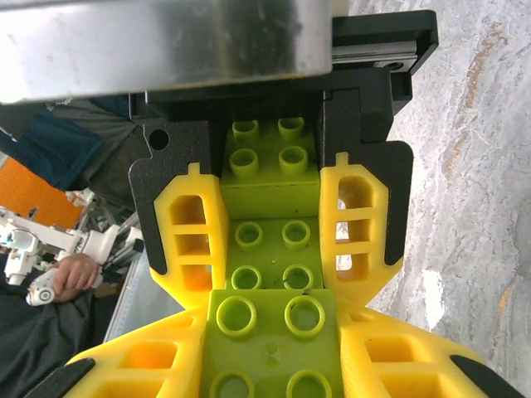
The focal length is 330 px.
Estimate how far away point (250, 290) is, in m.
0.082
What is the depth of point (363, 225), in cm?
10.1
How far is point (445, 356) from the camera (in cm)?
6.1
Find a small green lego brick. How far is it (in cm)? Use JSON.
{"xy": [274, 253], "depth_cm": 10.6}
